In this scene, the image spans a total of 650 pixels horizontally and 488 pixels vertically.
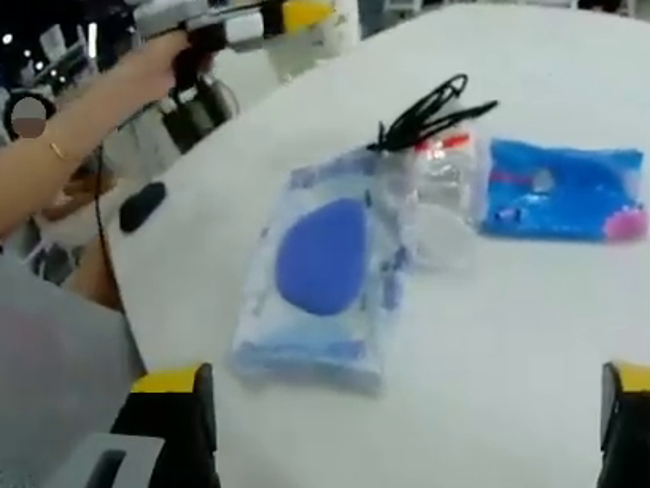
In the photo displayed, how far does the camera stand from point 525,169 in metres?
0.215

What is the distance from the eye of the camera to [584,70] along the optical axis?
331 millimetres

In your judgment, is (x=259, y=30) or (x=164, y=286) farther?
(x=164, y=286)

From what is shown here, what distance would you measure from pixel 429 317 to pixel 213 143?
0.506m

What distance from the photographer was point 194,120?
5.643 feet

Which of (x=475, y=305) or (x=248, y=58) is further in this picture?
(x=248, y=58)

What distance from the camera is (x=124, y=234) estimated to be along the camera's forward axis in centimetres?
46.7

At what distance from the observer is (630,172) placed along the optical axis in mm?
167

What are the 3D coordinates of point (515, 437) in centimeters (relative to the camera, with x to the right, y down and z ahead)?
(8.9, 10.2, 13.1)

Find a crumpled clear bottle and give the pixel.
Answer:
[439, 188]

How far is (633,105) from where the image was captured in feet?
0.809

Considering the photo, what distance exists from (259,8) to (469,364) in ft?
1.010

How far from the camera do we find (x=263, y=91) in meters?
1.954

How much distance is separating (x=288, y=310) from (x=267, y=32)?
0.225m

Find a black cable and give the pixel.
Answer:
[429,108]

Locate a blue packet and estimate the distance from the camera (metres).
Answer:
(563, 188), 0.203 metres

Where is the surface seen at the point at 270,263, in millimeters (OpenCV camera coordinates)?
(-45, 16, 278)

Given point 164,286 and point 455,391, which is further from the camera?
point 164,286

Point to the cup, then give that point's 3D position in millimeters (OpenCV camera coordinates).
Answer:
(342, 2), at (3, -220, 253)

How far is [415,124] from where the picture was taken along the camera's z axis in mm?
275
